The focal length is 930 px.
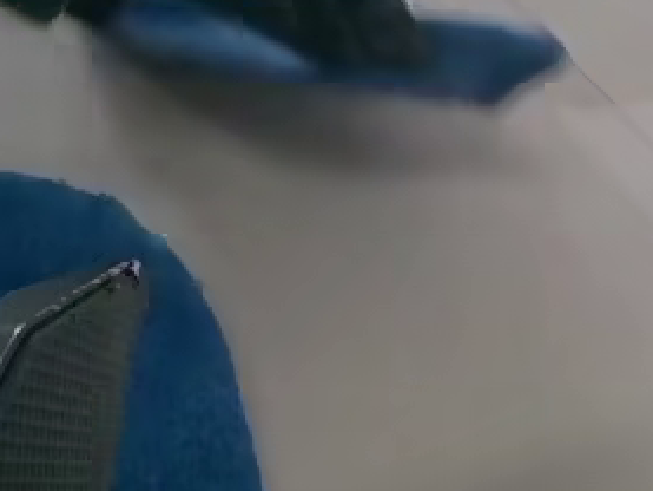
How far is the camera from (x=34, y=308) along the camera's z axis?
82 millimetres

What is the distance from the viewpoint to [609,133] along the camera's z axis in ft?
1.149

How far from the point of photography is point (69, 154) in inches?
10.22

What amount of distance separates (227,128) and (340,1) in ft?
0.236

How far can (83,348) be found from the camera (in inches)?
3.46

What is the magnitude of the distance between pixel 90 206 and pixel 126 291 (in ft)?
0.392

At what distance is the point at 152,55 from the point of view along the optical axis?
0.301 meters

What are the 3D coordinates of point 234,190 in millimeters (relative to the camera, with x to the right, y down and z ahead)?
(-26, -16, 268)

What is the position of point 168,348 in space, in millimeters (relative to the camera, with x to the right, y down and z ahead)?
(-34, 22, 206)

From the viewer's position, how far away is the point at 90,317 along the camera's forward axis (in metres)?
0.090

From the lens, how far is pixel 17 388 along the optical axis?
0.073m

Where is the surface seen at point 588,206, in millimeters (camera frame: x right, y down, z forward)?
(89, -13, 313)

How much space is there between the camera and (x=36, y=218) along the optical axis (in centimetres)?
20.2

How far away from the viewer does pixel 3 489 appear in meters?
0.070
